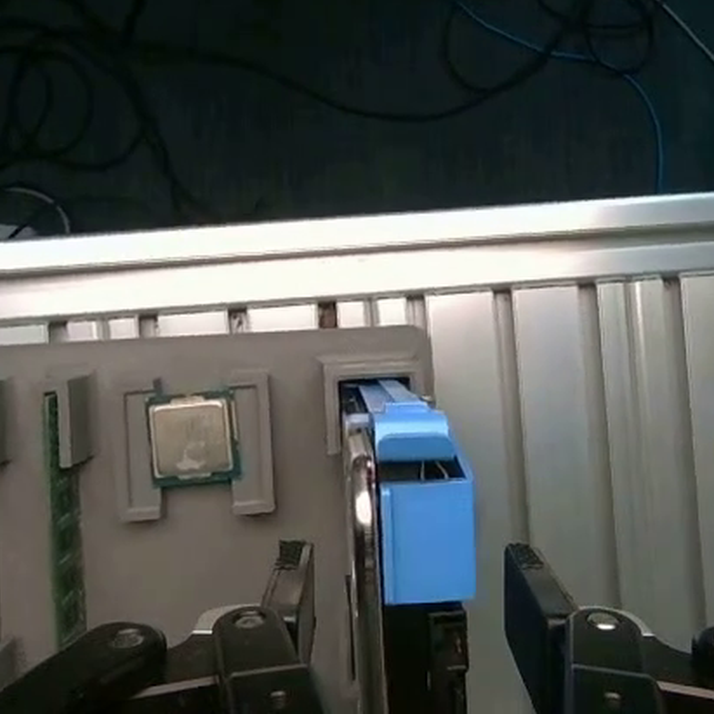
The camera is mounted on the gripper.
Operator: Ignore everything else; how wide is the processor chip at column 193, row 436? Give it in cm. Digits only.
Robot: 3.4
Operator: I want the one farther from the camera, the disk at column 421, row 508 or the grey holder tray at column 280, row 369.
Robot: grey holder tray
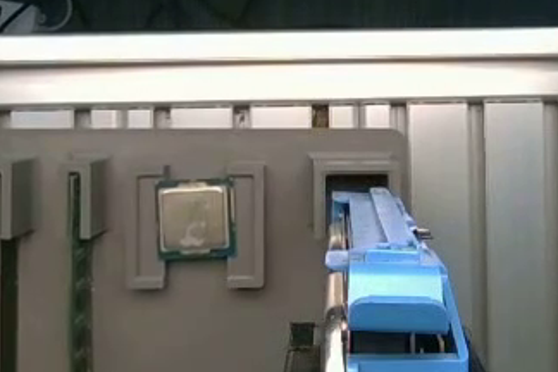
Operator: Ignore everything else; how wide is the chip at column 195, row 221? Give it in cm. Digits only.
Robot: 3.4
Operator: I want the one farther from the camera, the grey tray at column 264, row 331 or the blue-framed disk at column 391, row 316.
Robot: grey tray
